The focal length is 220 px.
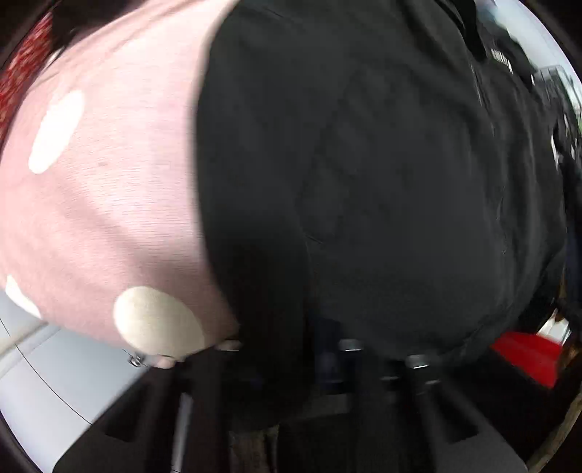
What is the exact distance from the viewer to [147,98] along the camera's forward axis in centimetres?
6.0

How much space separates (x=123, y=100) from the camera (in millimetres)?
57

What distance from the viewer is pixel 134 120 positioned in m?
0.060
